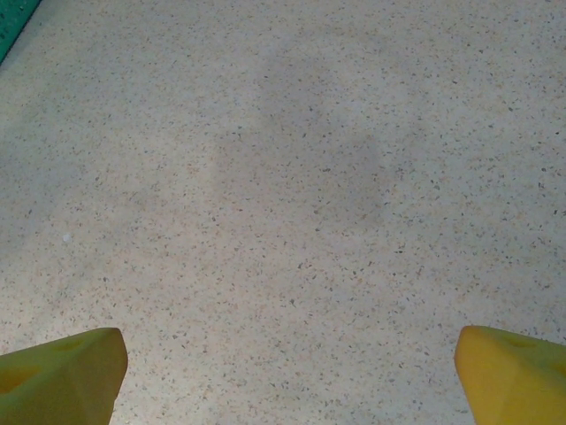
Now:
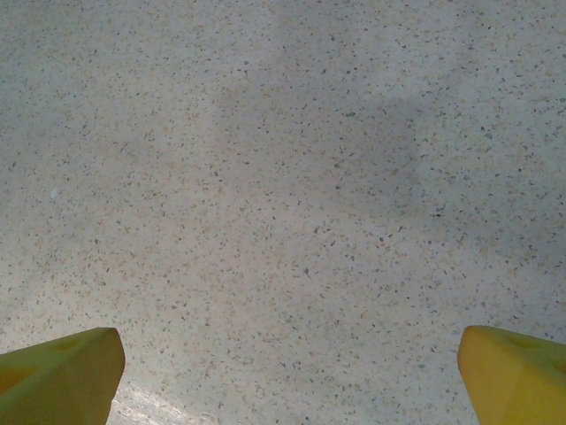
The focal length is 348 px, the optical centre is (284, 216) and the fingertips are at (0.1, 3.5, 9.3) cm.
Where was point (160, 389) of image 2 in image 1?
[161, 414]
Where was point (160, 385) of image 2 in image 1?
[161, 410]
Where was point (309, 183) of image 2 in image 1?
[294, 227]
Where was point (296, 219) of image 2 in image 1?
[283, 257]
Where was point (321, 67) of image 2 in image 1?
[302, 132]
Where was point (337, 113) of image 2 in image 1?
[315, 169]
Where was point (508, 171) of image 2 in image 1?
[454, 215]
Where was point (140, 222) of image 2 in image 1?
[145, 262]
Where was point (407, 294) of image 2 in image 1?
[377, 318]
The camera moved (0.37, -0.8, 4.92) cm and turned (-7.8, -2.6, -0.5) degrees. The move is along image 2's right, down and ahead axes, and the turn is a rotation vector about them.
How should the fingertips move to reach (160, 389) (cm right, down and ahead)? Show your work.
In image 1: (161, 414)
Lens distortion: small
With the camera's turn undone = (161, 414) rotated by (7.8, 2.6, 0.5) degrees = (184, 352)
Parallax in y = 352 - 389 = -37 px
Pixels from centre = 352 - 216 = 136 px
Depth = (focal length * move down - pixels from centre * move ahead) / parallax = (348 * (-0.8) - 136 * 4.92) / (-37) = (-278.4 - 669.12) / (-37) = -947.52 / (-37) = 25.6 cm
Right of the camera ≈ -9.2 cm
Down from the camera ≈ 12.9 cm
Offset = (right, down, depth) - fingertips = (-9.2, 12.9, 25.6) - (0.1, 3.5, 9.3) = (-9.3, 9.4, 16.3) cm
Between the fingers? no
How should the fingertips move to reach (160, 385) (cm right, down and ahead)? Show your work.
In image 1: (161, 410)
Lens distortion: small
With the camera's turn undone = (161, 410) rotated by (7.8, 2.6, 0.5) degrees = (184, 349)
Parallax in y = 349 - 385 = -36 px
Pixels from centre = 349 - 216 = 133 px
Depth = (focal length * move down - pixels from centre * move ahead) / parallax = (348 * (-0.8) - 133 * 4.92) / (-36) = (-278.4 - 654.36) / (-36) = -932.76 / (-36) = 25.9 cm
Right of the camera ≈ -9.3 cm
Down from the camera ≈ 12.8 cm
Offset = (right, down, depth) - fingertips = (-9.3, 12.8, 25.9) - (0.1, 3.5, 9.3) = (-9.4, 9.3, 16.6) cm
Between the fingers? no
